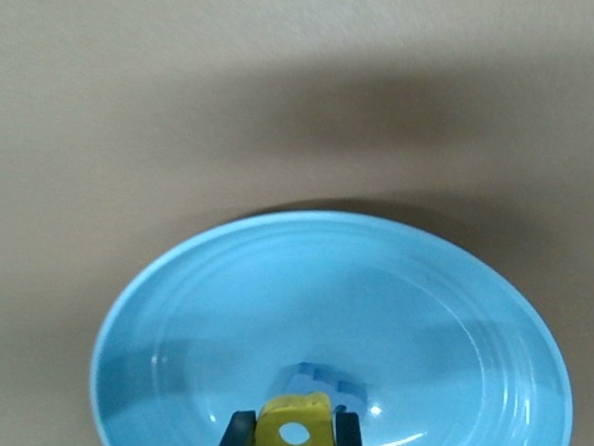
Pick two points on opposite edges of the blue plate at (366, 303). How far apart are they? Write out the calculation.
True span ≈ 18.0 cm
Opposite edges: (97, 345), (566, 371)
Span in pixels = sqrt((566 - 97)^2 + (371 - 345)^2) = 470 px
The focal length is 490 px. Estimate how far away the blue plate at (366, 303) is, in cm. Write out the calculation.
Depth = focal length * true span / span in pixels = 490 * 18.0 / 470 = 18.8 cm
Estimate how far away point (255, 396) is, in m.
0.219
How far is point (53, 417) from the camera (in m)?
0.248
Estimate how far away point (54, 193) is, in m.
0.196
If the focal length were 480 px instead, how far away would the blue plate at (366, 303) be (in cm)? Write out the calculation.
Depth = focal length * true span / span in pixels = 480 * 18.0 / 470 = 18.4 cm
